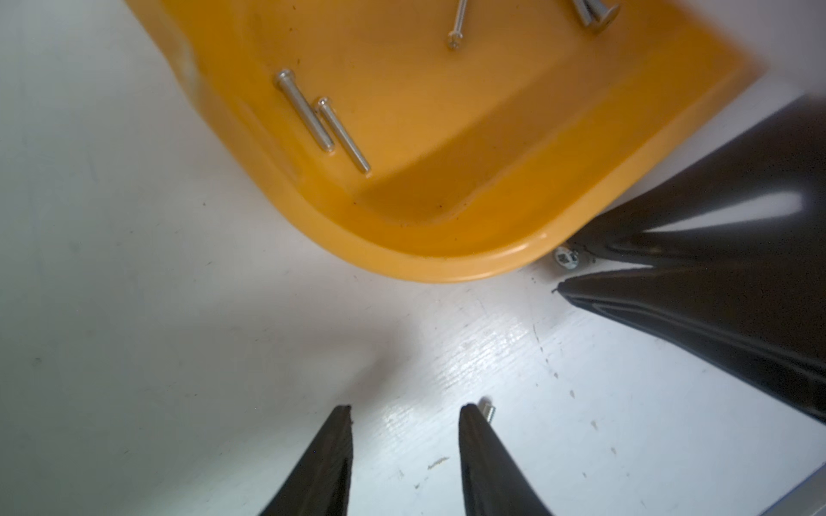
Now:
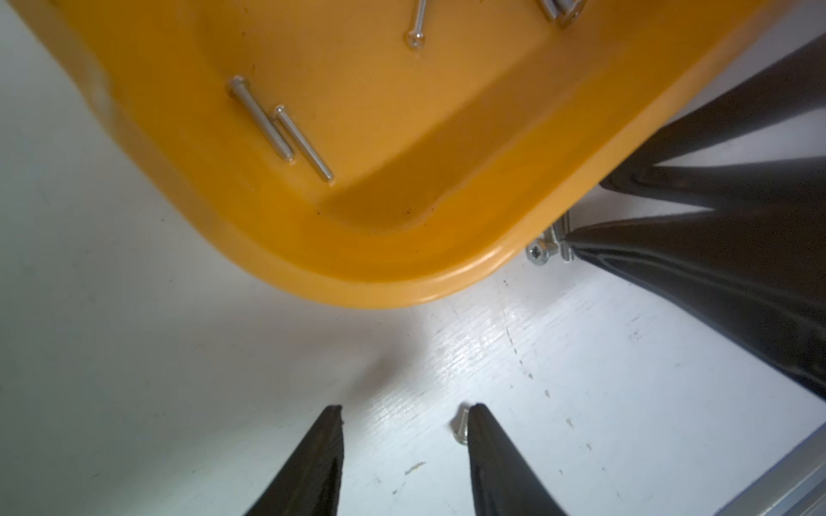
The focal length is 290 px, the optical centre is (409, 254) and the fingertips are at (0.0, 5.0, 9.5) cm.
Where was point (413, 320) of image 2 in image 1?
[442, 313]
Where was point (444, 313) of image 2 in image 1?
[472, 308]
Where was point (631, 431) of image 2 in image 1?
[656, 437]
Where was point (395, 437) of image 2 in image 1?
[419, 430]
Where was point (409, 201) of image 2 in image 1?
[442, 195]
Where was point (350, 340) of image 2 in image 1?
[371, 335]
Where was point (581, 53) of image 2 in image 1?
[612, 59]
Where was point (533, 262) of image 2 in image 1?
[560, 265]
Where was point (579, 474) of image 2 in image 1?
[603, 479]
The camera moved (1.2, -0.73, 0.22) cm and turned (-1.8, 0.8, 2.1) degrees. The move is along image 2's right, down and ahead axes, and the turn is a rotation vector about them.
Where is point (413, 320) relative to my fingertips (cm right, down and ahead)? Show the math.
Same point in image 1: (442, 313)
Lens distortion: small
With the camera's turn undone = (442, 313) rotated by (1.8, -0.8, -2.1) degrees = (440, 302)
Disparity in x = 440 - 413 = 27 px
Pixels from centre = 440 - 409 = 31 px
Depth = (focal length * move right - pixels from centre * move ahead) / disparity = (290 * 1.2 - 31 * 0.22) / 27 = (348 - 6.82) / 27 = 341.18 / 27 = 12.6 cm
Right of the camera ≈ 0.2 cm
Down from the camera ≈ 2.7 cm
From the fingertips = (right, down, depth) - fingertips = (0.2, 2.7, 12.6) - (0.0, 5.0, 9.5) = (0.2, -2.3, 3.1) cm
Between the fingers? no
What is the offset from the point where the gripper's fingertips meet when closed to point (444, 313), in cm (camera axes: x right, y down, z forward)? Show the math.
Same point in image 1: (472, 308)
Lens distortion: small
With the camera's turn undone = (472, 308) rotated by (1.8, -0.8, -2.1) degrees = (469, 296)
Disparity in x = 469 - 444 = 25 px
Pixels from centre = 469 - 409 = 60 px
Depth = (focal length * move right - pixels from centre * move ahead) / disparity = (290 * 1.2 - 60 * 0.22) / 25 = (348 - 13.2) / 25 = 334.8 / 25 = 13.4 cm
Right of the camera = (x - centre x) * depth / focal length = (444 - 409) * 13.4 / 290 = 1.6 cm
Down from the camera = (y - centre y) * depth / focal length = (313 - 254) * 13.4 / 290 = 2.7 cm
From the fingertips = (right, down, depth) - fingertips = (1.6, 2.7, 13.4) - (0.0, 5.0, 9.5) = (1.6, -2.3, 3.9) cm
Between the fingers? no
